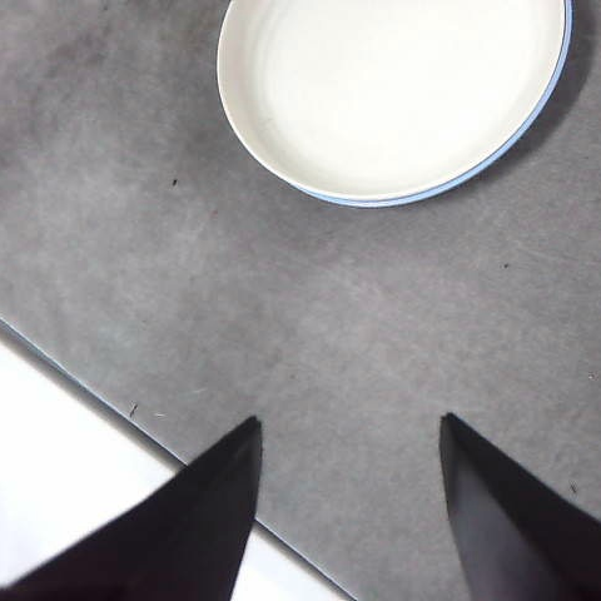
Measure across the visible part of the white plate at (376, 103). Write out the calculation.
Real size ≈ 18.7 cm
Edge pixels: (223, 103), (544, 103)
Size in the image = 544 − 223 = 321 px
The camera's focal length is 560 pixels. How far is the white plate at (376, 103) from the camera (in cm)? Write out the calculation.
Distance = focal length × real size ÷ size in the image = 560 × 18.7 ÷ 321 = 32.6 cm
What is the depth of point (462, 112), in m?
0.326
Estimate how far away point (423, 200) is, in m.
0.332
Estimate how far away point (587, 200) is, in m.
0.298
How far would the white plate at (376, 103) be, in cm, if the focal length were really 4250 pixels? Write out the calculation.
Distance = focal length × real size ÷ size in the image = 4250 × 18.7 ÷ 321 = 247.6 cm
